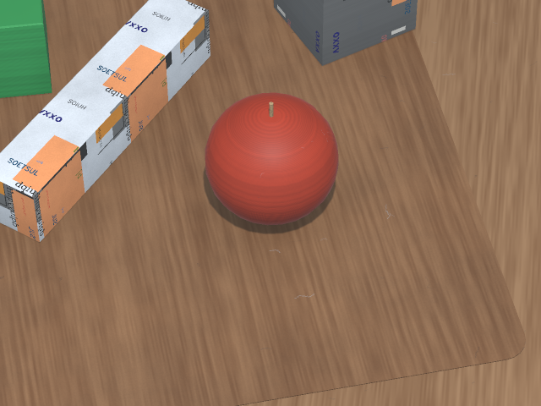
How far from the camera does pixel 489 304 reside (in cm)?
112.8

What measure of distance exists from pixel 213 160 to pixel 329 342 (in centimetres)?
12.8

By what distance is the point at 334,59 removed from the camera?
1262 mm

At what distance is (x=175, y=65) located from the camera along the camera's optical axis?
122.7cm

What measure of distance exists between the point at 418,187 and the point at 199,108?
6.07 inches

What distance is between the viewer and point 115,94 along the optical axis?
1.185 m

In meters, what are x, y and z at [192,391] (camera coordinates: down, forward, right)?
(0.107, 1.088, -0.044)

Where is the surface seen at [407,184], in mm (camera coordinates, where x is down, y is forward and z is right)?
(-11, 1191, 85)

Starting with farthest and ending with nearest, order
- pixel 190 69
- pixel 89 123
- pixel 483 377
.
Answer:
pixel 190 69 > pixel 89 123 > pixel 483 377

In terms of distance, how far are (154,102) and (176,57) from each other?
32mm

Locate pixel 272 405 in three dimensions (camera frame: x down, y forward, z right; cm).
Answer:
(11.4, 108.2, 0.1)

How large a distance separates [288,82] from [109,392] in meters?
0.268

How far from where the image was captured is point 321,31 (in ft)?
4.065

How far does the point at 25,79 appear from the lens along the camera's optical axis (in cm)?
123.3

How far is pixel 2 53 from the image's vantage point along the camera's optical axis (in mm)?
1213

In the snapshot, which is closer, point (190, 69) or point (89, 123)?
point (89, 123)

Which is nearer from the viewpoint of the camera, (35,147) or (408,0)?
(35,147)

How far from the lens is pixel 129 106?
119.3 centimetres

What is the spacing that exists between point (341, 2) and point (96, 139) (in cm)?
18.4

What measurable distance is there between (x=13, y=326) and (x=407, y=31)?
1.132ft

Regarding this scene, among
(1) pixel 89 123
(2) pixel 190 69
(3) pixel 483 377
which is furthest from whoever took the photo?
(2) pixel 190 69

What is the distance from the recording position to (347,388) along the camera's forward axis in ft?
3.573
